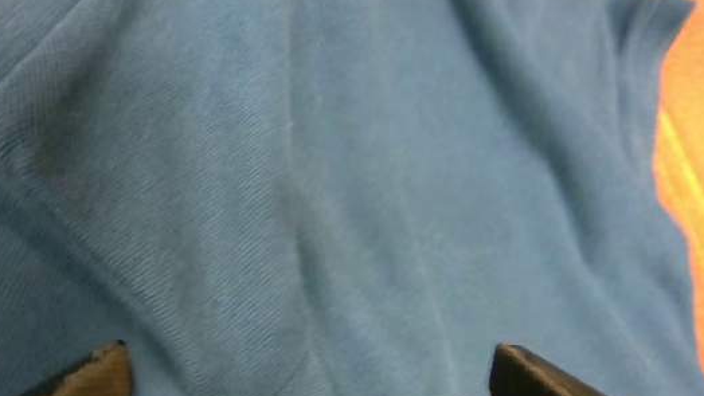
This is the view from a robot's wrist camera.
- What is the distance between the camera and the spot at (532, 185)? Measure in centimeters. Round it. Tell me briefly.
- The depth of the spot at (532, 185) is 20 cm.
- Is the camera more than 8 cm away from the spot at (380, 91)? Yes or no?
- yes
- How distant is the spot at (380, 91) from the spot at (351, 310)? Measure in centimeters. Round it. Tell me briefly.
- The Euclidean distance from the spot at (351, 310) to the spot at (380, 91) measures 8 cm.
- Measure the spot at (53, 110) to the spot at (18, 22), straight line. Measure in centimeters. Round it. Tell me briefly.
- The 3D distance between the spot at (53, 110) and the spot at (18, 22) comes to 2 cm.
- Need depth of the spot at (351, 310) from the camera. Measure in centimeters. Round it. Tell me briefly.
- The spot at (351, 310) is at a depth of 14 cm.
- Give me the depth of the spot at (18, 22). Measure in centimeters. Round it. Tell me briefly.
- The depth of the spot at (18, 22) is 10 cm.
